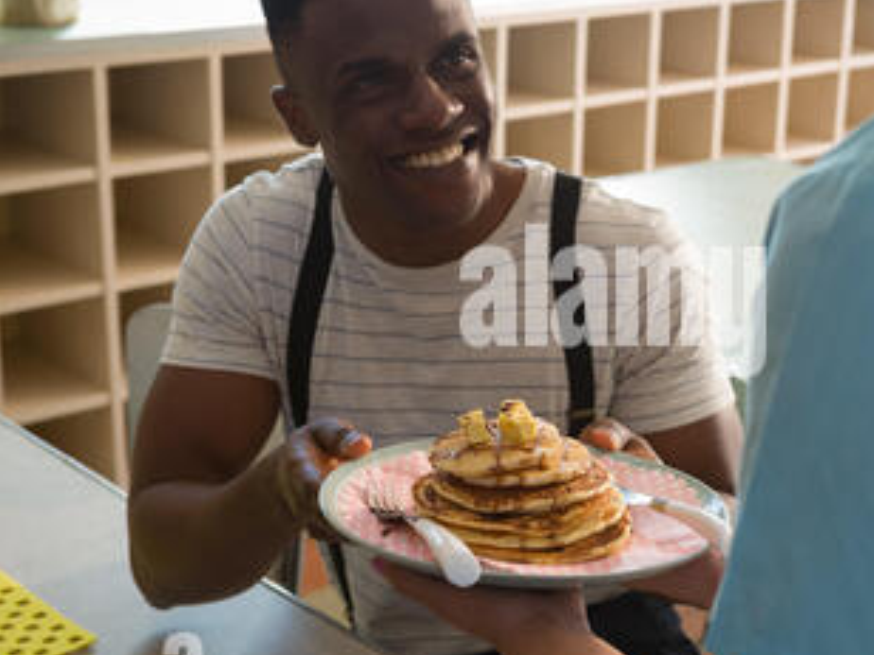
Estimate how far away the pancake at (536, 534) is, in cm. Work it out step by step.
Opposite edges: (443, 525), (630, 519)
Actual span ≈ 13.6 cm
Span in pixels = √((630 - 443)² + (525 - 519)²) = 187 px
Focal length ≈ 1530 px
Distance = focal length × actual span / span in pixels = 1530 × 13.6 / 187 = 111.3 cm
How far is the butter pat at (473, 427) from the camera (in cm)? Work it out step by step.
Opposite edges: (456, 431), (494, 431)
Actual span ≈ 2.9 cm
Span in pixels = 494 - 456 = 38 px
Distance = focal length × actual span / span in pixels = 1530 × 2.9 / 38 = 116.8 cm
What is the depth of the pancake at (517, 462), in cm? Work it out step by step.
Opposite edges: (452, 476), (590, 450)
Actual span ≈ 10.7 cm
Span in pixels = √((590 - 452)² + (476 - 450)²) = 140 px
Distance = focal length × actual span / span in pixels = 1530 × 10.7 / 140 = 116.9 cm
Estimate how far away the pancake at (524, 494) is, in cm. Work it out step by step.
Opposite edges: (414, 496), (612, 484)
Actual span ≈ 15.0 cm
Span in pixels = √((612 - 414)² + (496 - 484)²) = 198 px
Distance = focal length × actual span / span in pixels = 1530 × 15.0 / 198 = 115.9 cm
